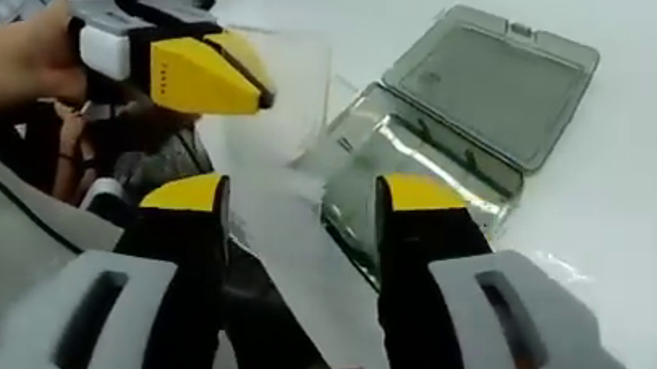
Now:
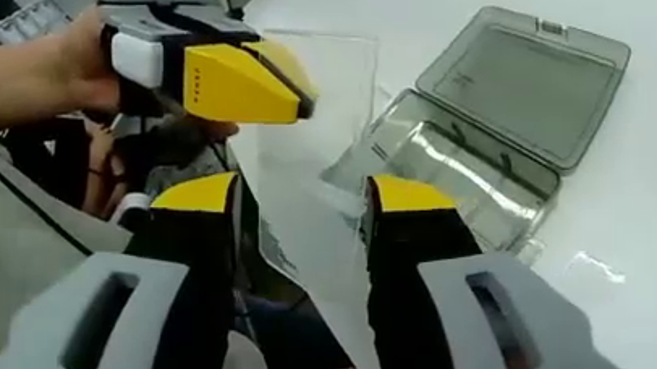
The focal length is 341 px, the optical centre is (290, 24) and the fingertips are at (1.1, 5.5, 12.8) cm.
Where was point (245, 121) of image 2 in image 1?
[210, 112]
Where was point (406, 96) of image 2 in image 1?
[373, 89]
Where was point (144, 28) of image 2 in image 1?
[111, 21]
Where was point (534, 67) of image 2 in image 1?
[502, 67]
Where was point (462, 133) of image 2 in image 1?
[427, 128]
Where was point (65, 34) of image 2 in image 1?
[34, 25]
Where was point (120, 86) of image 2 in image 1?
[88, 77]
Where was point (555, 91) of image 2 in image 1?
[522, 92]
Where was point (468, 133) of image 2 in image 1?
[433, 129]
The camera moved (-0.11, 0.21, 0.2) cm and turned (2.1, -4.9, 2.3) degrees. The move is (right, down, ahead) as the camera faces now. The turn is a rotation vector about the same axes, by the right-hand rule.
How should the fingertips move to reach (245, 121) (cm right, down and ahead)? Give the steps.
In image 1: (210, 112)
Lens distortion: small
Corrected for the turn = (210, 112) rotated by (-2.1, 4.9, -2.3) degrees = (243, 127)
Shift in y = 127 − 121 = 6 px, too small to triangulate
Depth ≈ 11.7 cm
Right of the camera ≈ -1.6 cm
Down from the camera ≈ 3.5 cm
From the fingertips = (right, down, depth) − fingertips = (-1.6, 3.5, 11.7) − (1.1, 5.5, 12.8) = (-2.7, -2.0, -1.1) cm
Would closing now pinch that exact spot? no
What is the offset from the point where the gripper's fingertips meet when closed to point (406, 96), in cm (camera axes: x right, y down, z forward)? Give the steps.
In image 1: (373, 89)
Lens distortion: small
Corrected for the turn = (373, 89) rotated by (-2.1, 4.9, -2.3) degrees = (408, 100)
Shift in y = 100 − 96 = 4 px, too small to triangulate
Depth ≈ 27.8 cm
Right of the camera ≈ 10.0 cm
Down from the camera ≈ 6.2 cm
From the fingertips = (right, down, depth) − fingertips = (10.0, 6.2, 27.8) − (1.1, 5.5, 12.8) = (8.9, 0.7, 15.0) cm
Would closing now pinch that exact spot? no
